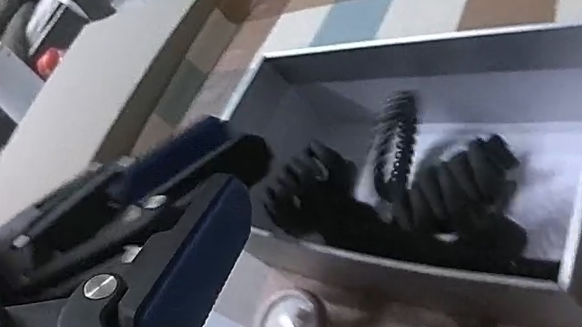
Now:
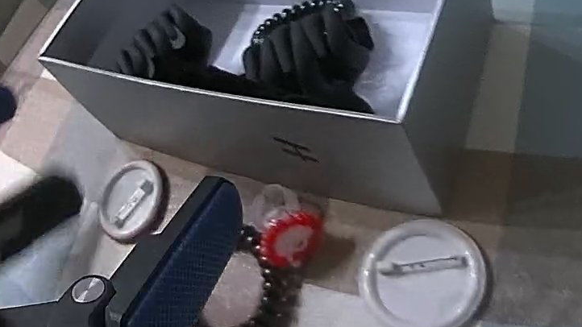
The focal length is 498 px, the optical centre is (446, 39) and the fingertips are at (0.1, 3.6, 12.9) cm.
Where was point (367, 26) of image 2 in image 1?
[515, 158]
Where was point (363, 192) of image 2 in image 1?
[523, 318]
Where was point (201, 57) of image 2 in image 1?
[347, 188]
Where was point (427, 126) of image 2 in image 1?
out of view
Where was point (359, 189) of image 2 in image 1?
[519, 316]
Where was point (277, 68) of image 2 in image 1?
[429, 213]
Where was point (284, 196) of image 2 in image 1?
[445, 325]
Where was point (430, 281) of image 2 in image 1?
out of view
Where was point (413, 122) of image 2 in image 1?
[578, 276]
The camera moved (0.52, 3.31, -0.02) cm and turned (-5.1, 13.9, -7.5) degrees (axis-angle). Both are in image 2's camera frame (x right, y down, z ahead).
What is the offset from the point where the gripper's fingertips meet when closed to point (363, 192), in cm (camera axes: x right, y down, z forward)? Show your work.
Match in image 1: (523, 318)
Lens distortion: too large to triangulate
Depth by eye ~ 16.1 cm
Right of the camera ~ -2.8 cm
Down from the camera ~ 5.1 cm
Offset = (right, down, depth) - fingertips = (-2.8, 5.1, 16.1) - (0.1, 3.6, 12.9) = (-2.9, 1.5, 3.2) cm
If I closed now, would that point be between the fingertips? no
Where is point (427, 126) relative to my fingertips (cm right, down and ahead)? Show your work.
Match in image 1: out of view, so can't triangulate
Depth by eye ~ 13.9 cm
Right of the camera = (x - centre x) * depth / focal length = (427 - 446) * 13.9 / 498 = -0.5 cm
Down from the camera = (y - centre y) * depth / focal length = (126 - 39) * 13.9 / 498 = 2.4 cm
Offset = (right, down, depth) - fingertips = (-0.5, 2.4, 13.9) - (0.1, 3.6, 12.9) = (-0.6, -1.2, 1.0) cm
If I closed now, would that point be between the fingertips? maybe
